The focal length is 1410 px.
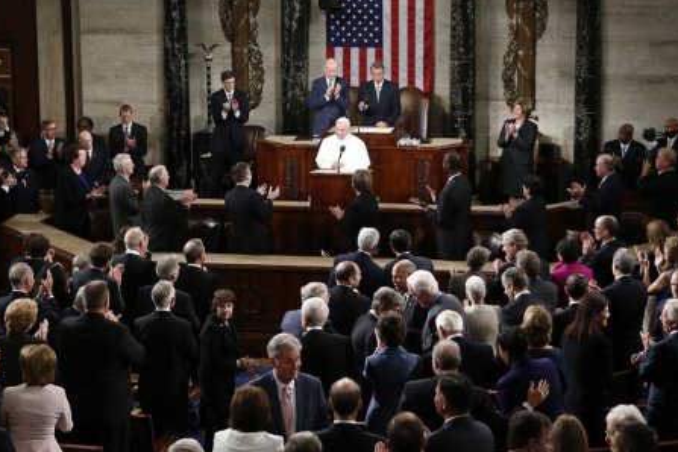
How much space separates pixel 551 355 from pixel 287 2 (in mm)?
11601

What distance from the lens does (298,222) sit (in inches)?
615

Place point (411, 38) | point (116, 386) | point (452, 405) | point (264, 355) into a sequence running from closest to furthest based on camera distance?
point (452, 405) < point (116, 386) < point (264, 355) < point (411, 38)

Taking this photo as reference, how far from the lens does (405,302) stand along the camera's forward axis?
10.5 m

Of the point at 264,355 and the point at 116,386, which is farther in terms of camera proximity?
the point at 264,355

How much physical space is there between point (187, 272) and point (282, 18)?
8.68 metres

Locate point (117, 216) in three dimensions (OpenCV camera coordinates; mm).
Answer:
(-2314, -103, 14712)

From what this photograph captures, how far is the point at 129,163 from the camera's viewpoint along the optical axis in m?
14.5

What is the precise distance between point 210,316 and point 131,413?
3.35ft

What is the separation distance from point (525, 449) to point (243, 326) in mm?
7456

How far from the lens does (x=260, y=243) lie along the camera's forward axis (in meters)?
14.5

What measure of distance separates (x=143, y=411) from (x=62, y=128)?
10901 mm

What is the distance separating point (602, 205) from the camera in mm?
14905

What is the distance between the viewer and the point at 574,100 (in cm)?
1978

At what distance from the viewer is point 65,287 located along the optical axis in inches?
461

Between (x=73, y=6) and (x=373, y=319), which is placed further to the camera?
(x=73, y=6)

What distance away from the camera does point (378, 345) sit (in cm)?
959

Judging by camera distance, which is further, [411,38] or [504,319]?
[411,38]

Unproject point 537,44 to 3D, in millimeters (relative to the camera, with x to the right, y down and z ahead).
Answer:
(2823, -2576, 19996)

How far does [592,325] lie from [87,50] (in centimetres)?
1230

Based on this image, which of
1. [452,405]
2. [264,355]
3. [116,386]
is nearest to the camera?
[452,405]

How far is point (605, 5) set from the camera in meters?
19.3

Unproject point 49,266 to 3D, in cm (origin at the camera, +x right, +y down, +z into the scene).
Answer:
(-237, 33, 1149)
